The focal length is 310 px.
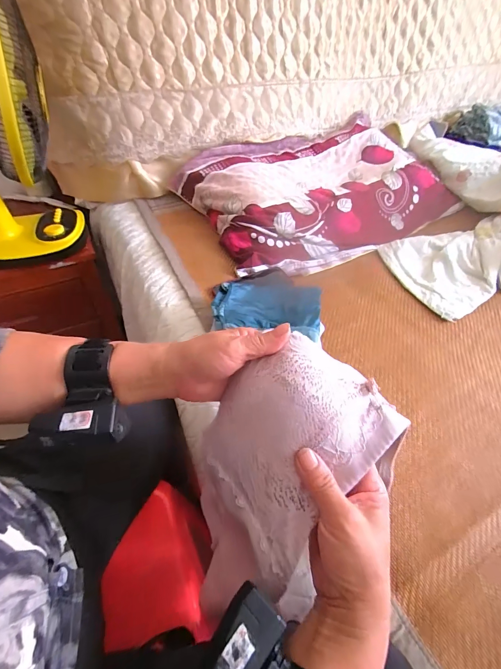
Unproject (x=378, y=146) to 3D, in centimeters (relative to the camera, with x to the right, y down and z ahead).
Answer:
(35.1, -51.7, 85.8)

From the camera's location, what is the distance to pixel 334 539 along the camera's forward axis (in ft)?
0.700

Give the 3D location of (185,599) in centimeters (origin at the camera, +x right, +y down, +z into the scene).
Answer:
(-7.4, 30.1, 35.4)

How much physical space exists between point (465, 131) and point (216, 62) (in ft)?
2.909

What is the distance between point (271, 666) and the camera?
0.193 m

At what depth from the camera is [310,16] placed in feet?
2.556

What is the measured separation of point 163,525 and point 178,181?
2.437ft

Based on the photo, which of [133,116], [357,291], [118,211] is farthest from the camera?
[118,211]

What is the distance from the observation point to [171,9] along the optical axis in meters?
0.656

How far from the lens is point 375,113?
3.276ft

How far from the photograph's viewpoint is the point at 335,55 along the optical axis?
2.817ft

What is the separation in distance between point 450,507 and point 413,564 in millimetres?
77

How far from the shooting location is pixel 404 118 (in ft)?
3.378

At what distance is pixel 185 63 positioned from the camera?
0.701 meters

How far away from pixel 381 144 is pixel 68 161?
0.841 meters

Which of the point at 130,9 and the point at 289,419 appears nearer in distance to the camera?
the point at 289,419

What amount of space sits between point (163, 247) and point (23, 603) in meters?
0.637

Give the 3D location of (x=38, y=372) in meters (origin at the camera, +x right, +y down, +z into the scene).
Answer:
(-0.174, 0.031, 0.256)

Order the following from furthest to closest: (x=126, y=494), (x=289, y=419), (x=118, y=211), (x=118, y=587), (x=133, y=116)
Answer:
(x=118, y=211), (x=133, y=116), (x=126, y=494), (x=118, y=587), (x=289, y=419)

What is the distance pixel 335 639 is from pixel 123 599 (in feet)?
0.858

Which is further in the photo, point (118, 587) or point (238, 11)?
point (238, 11)

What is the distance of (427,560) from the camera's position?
0.327 meters
